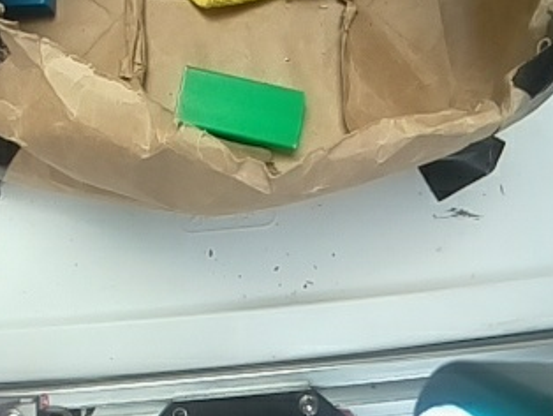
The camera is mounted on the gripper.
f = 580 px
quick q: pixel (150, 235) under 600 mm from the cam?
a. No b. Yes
b. Yes
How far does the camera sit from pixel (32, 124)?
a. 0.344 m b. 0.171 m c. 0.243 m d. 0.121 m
b. 0.171 m
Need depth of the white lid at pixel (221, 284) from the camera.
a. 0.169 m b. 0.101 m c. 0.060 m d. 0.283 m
d. 0.283 m
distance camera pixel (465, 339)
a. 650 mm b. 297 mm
b. 297 mm
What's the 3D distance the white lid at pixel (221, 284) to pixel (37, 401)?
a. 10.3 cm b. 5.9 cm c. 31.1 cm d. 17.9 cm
a. 10.3 cm
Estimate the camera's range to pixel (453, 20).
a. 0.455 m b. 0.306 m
b. 0.306 m
